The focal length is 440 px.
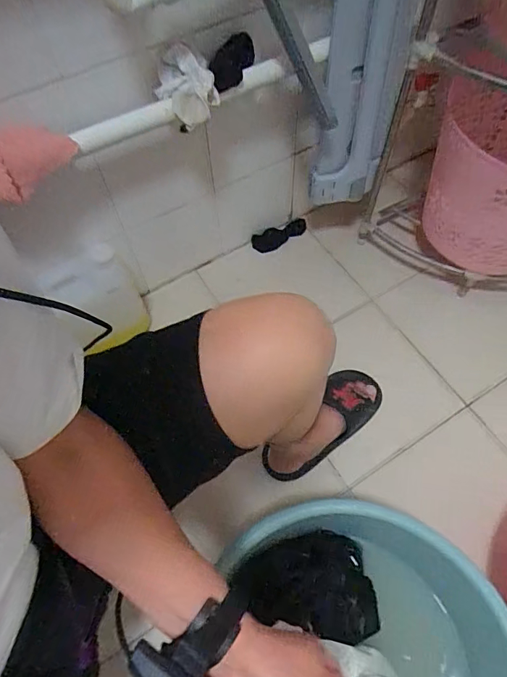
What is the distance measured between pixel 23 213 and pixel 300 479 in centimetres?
68.0

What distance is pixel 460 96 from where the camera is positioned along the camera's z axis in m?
0.859

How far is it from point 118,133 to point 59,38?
0.471 ft

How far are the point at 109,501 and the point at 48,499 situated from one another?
1.86 inches

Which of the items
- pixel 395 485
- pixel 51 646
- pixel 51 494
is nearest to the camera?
pixel 51 494

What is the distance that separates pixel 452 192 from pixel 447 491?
58.9 cm

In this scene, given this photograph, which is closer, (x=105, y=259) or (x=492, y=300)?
(x=105, y=259)

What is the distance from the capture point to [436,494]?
902 mm

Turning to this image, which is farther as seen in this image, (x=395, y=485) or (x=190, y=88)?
(x=395, y=485)

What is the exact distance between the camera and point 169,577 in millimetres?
359

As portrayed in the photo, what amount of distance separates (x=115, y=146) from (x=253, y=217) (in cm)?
40.5

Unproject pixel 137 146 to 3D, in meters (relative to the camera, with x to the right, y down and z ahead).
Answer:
(-0.191, -0.315, 0.723)

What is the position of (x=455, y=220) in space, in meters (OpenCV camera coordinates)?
(0.397, -0.231, 0.863)

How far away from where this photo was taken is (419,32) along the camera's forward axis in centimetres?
71.0

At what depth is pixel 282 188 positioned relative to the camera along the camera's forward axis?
0.994 metres

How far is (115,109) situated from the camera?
0.620 meters

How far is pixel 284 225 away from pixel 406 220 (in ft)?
0.959

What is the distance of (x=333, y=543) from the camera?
71.4cm

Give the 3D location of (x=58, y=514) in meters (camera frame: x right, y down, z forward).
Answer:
(-0.158, 0.143, 0.356)

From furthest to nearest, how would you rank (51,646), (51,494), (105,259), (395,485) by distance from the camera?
(395,485)
(105,259)
(51,646)
(51,494)

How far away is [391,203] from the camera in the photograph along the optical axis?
1016 mm

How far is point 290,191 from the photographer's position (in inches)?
40.29

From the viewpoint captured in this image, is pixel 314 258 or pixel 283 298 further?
pixel 314 258
